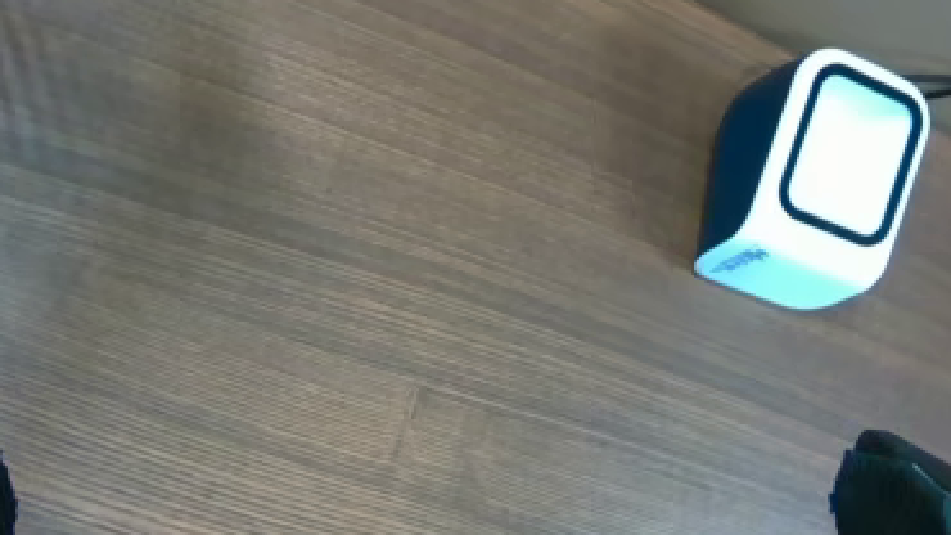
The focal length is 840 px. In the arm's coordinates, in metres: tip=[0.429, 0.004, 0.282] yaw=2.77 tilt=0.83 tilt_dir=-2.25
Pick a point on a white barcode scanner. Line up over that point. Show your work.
White barcode scanner: pixel (823, 135)
Spot straight below the gripper: (209, 465)
Gap right in the image ~ 0.285 m
Gap up in the image ~ 0.164 m
Image right, in the arm's axes = (cos(yaw), sin(yaw)) = (cos(2.77), sin(2.77)) = (-0.932, 0.363)
Image up, in the arm's axes = (-sin(yaw), cos(yaw)) = (-0.363, -0.932)
Move = gap right * image right + gap up * image up = 0.285 * (-0.932, 0.363) + 0.164 * (-0.363, -0.932) = (-0.325, -0.049) m
New position = tip + move = (0.429, 0.004) + (-0.325, -0.049) = (0.104, -0.045) m
Distance to move = sqrt((-0.325)**2 + (-0.049)**2) = 0.329 m
Lined up to begin with (within 0.02 m)? 0.329 >= 0.02, so no
